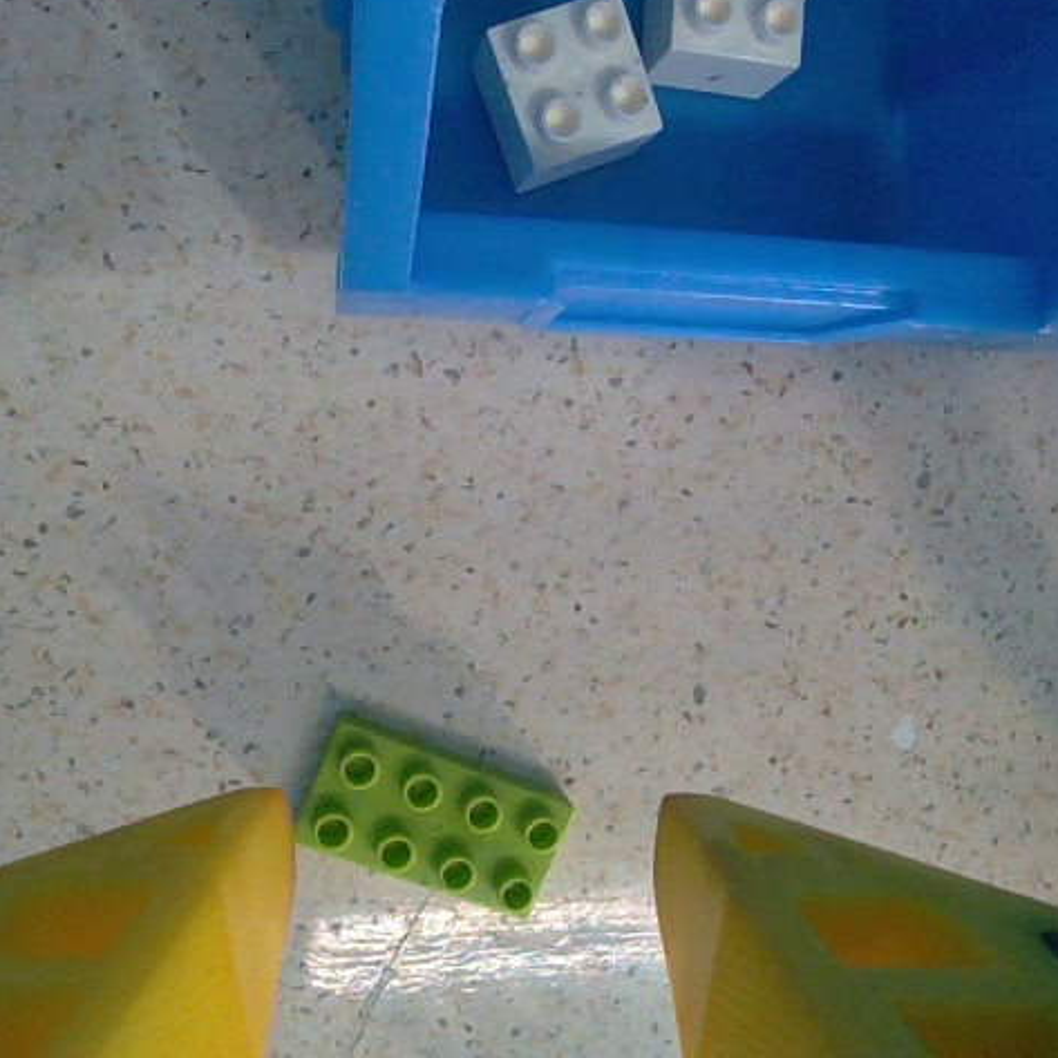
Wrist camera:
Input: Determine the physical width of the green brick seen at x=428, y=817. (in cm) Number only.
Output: 3.2
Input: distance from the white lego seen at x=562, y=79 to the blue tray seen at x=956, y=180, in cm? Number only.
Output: 8.9
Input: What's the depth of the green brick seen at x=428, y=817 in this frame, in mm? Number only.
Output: 210
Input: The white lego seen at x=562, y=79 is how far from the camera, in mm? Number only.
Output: 187
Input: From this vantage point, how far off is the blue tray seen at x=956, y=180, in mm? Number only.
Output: 189
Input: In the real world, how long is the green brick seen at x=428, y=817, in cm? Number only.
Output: 6.1
